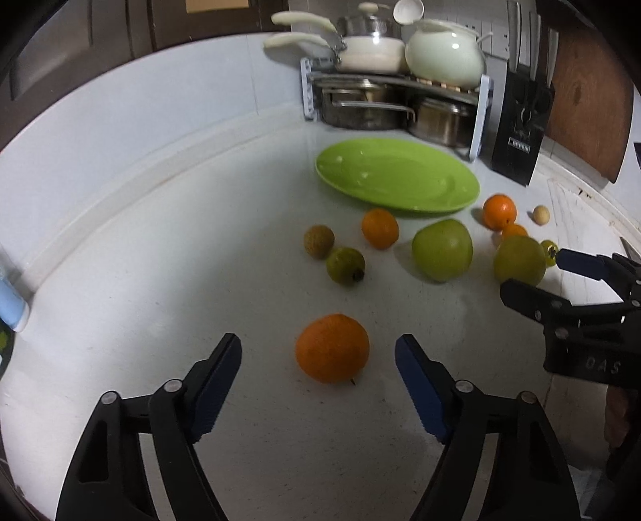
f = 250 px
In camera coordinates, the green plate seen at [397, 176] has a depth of 29 cm.
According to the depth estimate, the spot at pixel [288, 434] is 12 cm from the camera.
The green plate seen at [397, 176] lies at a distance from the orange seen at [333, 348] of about 26 cm.
